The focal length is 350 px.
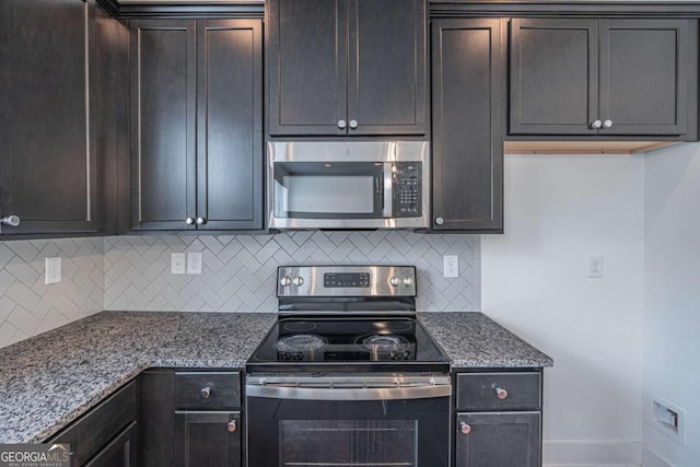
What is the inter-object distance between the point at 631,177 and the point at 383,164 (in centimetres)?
150

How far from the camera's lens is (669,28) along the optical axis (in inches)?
63.4

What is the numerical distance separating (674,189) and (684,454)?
1.35 m

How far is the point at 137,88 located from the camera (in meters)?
1.63

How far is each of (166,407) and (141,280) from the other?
3.10ft

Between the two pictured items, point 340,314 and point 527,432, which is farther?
point 340,314

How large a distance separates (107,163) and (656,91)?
2549mm

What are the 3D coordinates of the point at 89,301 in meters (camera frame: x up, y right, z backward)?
(-0.37, -1.41, -1.87)

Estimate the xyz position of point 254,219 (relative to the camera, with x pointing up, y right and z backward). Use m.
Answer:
(0.07, -0.46, -1.65)

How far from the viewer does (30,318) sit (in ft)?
4.99

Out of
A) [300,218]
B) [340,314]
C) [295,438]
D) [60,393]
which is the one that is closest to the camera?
[60,393]

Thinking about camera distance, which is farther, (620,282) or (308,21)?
(620,282)

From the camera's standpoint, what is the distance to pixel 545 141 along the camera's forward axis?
5.40ft

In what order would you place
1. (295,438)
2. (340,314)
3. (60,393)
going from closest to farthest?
(60,393) < (295,438) < (340,314)

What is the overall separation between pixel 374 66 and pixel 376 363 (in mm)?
1280

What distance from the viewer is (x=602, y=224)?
6.47 feet

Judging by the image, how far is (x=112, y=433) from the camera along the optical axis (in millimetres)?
1113

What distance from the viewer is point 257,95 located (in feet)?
5.34

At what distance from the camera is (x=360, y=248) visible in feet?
6.45

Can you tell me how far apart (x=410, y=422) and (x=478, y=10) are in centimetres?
181

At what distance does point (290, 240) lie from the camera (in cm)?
198

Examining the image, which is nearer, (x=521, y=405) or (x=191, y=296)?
(x=521, y=405)

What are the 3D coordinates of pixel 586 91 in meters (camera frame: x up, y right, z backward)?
(0.66, 1.10, -1.61)
